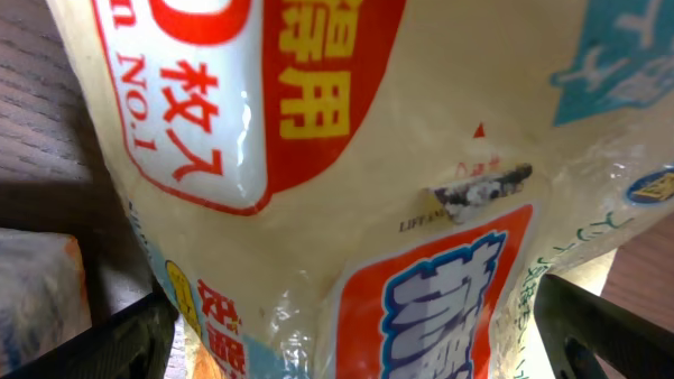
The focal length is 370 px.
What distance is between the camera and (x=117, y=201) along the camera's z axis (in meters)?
0.078

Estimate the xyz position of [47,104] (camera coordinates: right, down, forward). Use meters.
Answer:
(-0.053, -0.016, 0.067)

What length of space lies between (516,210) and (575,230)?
3.0 cm

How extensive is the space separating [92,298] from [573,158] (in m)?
0.113

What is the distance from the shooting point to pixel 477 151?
0.057 metres

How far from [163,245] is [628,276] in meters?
0.135

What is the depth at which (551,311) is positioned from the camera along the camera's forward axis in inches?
3.28

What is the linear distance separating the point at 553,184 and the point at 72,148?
0.094 meters

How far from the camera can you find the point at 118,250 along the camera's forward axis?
84 mm

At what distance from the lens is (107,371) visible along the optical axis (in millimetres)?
69

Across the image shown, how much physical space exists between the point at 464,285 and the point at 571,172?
0.106 ft

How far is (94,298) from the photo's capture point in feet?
0.295

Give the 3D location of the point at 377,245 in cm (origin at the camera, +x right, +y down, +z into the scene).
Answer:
(0.6, 0.8, 5.4)

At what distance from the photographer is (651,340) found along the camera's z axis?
0.062m

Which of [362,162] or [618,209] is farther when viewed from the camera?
[618,209]

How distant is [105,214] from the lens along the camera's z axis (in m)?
0.079

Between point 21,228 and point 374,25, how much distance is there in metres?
0.085

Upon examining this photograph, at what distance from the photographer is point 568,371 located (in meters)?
0.082

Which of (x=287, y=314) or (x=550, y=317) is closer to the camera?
(x=287, y=314)

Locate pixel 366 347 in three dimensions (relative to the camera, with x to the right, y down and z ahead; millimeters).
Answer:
(5, 26, 60)
